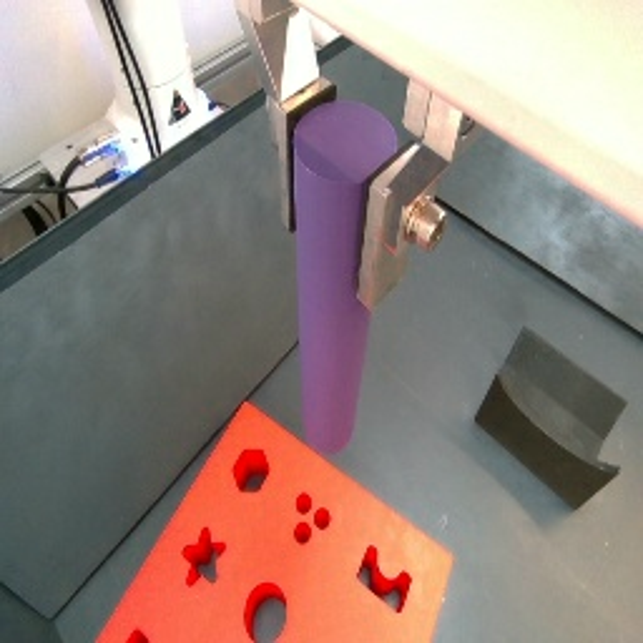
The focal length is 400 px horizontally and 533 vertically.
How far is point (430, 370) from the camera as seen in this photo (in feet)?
1.61

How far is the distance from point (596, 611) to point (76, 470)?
500 millimetres

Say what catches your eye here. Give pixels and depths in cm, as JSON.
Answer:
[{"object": "board", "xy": [292, 541], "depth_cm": 35.0}]

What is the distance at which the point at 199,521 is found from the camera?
0.36 meters

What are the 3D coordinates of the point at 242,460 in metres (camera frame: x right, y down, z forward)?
(-0.072, 0.103, 0.396)

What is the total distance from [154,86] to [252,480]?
40.7cm

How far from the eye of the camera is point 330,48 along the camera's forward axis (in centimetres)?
54.4

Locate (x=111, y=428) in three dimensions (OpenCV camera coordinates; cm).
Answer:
(-20.1, 7.7, 38.8)

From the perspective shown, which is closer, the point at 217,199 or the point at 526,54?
the point at 526,54

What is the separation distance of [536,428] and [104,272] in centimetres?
44.6

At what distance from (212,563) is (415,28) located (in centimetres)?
39.1

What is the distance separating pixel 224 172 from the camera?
0.45 metres

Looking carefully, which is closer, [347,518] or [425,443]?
[347,518]

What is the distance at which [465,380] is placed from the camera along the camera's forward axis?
483mm

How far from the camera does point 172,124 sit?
1.849ft

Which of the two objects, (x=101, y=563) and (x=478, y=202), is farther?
(x=478, y=202)

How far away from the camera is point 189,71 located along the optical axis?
571 millimetres

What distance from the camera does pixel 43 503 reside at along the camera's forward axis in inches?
14.10
